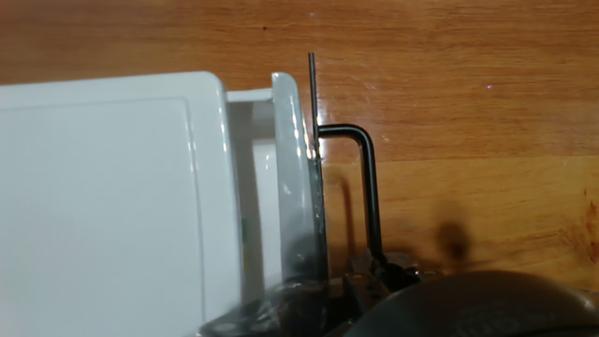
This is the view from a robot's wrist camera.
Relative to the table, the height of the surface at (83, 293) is 19.9 cm.
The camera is 37.5 cm above the table.
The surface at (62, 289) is 20.0 cm above the table.
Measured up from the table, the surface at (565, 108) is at 0.0 cm.
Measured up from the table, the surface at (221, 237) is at 19.7 cm.
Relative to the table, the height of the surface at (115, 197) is 19.9 cm.
